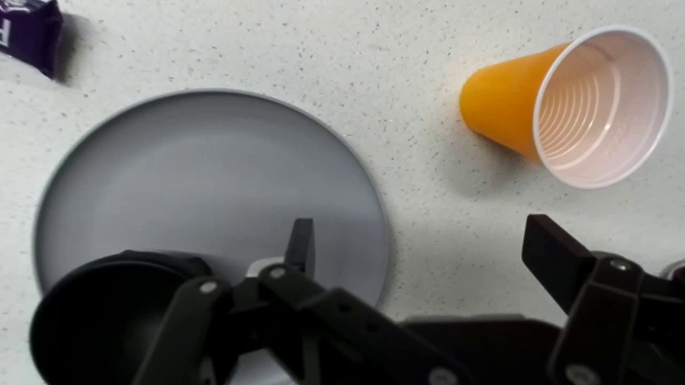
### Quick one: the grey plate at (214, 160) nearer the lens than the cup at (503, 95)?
nope

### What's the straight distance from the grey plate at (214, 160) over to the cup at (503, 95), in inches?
roughly 8.3 inches

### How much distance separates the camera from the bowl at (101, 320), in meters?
roughly 0.260 meters

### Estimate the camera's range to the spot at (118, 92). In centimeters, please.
roughly 27.4 centimeters

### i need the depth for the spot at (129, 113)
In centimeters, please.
roughly 26.6 centimeters

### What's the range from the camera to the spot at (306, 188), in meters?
roughly 0.317 meters

